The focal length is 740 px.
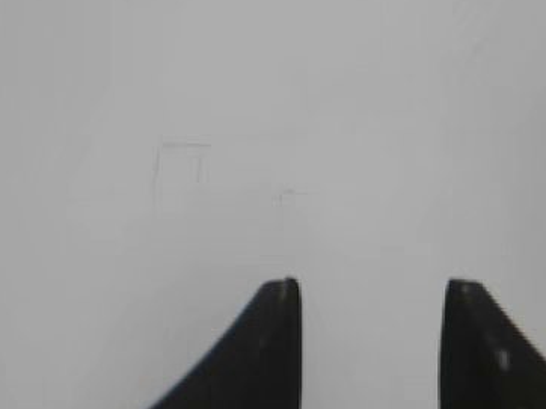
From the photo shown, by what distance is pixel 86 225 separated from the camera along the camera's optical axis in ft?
1.269

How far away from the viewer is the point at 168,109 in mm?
431

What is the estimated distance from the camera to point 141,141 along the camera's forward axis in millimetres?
418

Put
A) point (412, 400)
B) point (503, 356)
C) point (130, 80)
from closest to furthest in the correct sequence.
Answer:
point (503, 356) → point (412, 400) → point (130, 80)

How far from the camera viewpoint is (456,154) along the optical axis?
40.0 cm

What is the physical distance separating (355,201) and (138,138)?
12.6cm

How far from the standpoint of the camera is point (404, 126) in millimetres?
415

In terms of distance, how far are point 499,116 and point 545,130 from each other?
27 mm

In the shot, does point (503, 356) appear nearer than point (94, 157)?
Yes

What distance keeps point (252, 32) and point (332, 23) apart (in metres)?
0.052

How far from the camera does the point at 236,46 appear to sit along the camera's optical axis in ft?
1.515

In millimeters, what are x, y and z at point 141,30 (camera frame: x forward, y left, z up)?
(475, 83, 110)

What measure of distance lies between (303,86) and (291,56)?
28mm

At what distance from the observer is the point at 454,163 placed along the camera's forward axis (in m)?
0.396

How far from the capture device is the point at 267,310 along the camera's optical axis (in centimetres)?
10.6

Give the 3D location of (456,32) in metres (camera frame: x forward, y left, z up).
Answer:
(0.461, -0.118, 0.111)

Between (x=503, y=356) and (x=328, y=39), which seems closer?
(x=503, y=356)

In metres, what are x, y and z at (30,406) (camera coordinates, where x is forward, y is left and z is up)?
(0.335, 0.099, -0.083)

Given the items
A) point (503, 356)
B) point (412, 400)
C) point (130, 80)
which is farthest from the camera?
point (130, 80)

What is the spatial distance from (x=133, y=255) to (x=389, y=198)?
0.131 meters

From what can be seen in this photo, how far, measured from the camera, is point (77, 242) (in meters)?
0.381

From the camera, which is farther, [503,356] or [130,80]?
[130,80]

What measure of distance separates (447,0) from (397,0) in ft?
0.111
